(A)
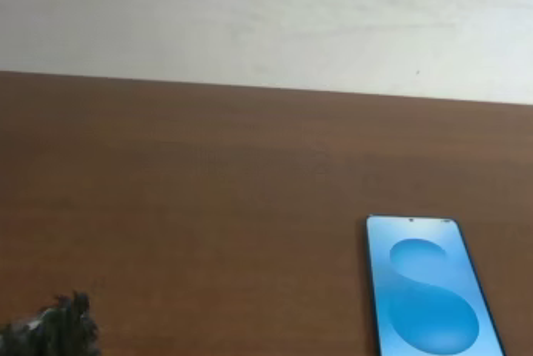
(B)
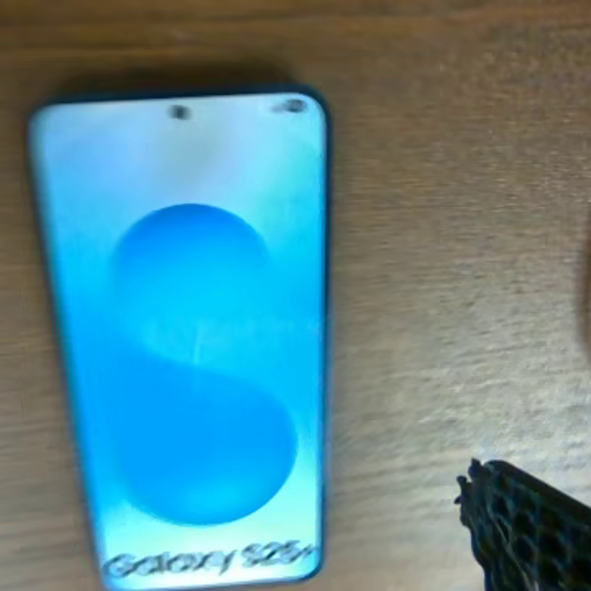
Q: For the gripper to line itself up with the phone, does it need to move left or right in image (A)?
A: Right.
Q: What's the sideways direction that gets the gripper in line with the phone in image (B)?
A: Left.
